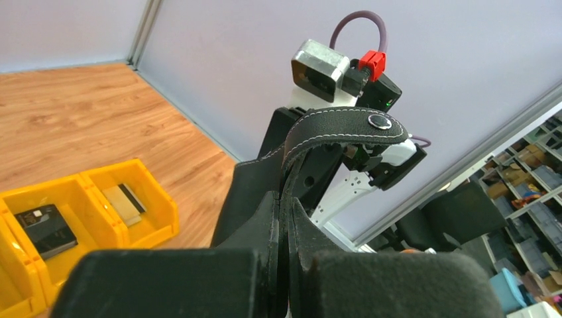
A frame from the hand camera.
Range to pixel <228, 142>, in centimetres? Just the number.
103

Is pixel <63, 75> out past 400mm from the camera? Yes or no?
yes

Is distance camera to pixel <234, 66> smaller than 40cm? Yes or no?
no

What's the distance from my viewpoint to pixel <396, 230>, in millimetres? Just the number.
2534

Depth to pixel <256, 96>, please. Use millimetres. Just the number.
925

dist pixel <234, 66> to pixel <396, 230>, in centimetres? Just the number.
219

